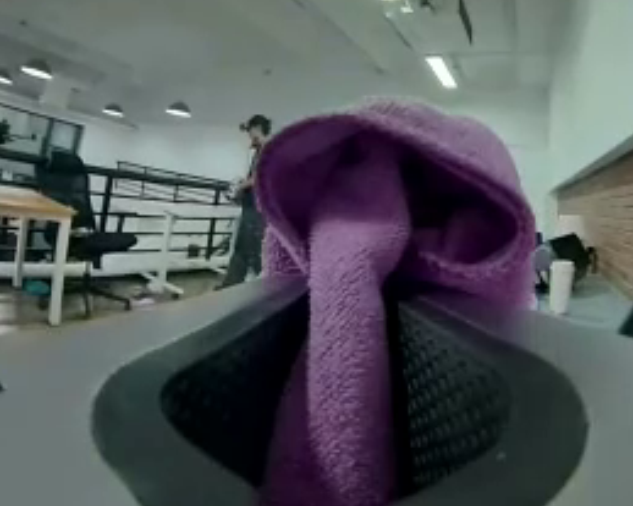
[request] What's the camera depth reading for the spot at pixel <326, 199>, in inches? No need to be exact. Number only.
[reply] 4
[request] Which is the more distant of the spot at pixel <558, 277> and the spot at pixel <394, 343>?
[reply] spot at pixel <558, 277>
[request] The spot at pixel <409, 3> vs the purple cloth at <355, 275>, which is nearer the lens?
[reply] purple cloth at <355, 275>
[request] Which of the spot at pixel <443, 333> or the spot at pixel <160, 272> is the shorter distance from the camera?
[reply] spot at pixel <443, 333>
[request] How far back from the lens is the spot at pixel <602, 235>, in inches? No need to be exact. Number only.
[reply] 80
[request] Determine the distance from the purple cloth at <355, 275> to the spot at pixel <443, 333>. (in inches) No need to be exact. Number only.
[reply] 1
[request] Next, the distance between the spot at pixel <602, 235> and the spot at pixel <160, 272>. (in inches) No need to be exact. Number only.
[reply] 143
